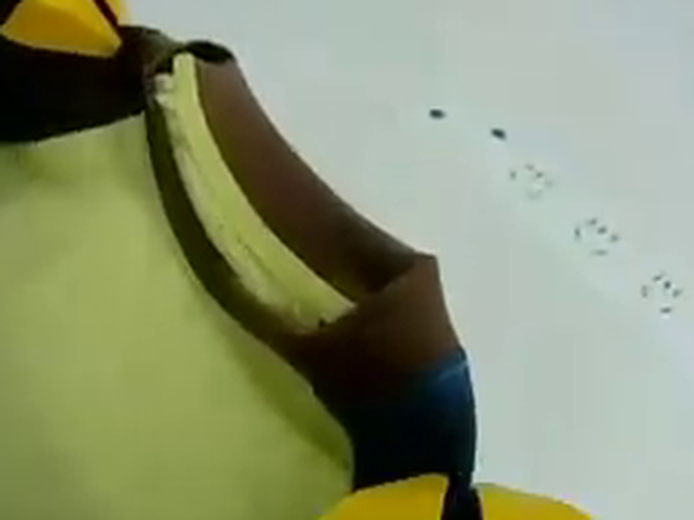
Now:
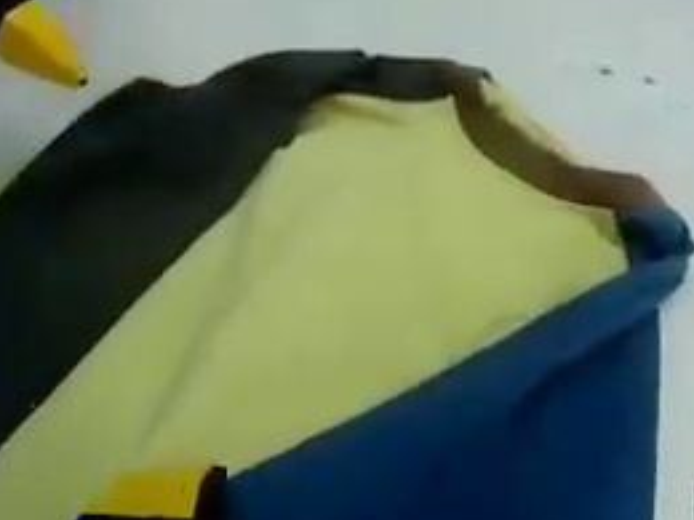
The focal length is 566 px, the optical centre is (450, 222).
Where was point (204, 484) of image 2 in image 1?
on the gripper
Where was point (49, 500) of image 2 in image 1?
out of view
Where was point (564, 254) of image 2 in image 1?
[242, 457]
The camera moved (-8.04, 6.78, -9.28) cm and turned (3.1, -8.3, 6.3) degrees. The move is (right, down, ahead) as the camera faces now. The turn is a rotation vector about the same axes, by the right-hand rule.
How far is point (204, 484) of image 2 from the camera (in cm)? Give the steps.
Match in image 1: it moves with the camera, so can't triangulate
Depth ≈ 9.2 cm
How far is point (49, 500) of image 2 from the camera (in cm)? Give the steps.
Match in image 1: out of view, so can't triangulate
Depth ≈ 13.7 cm
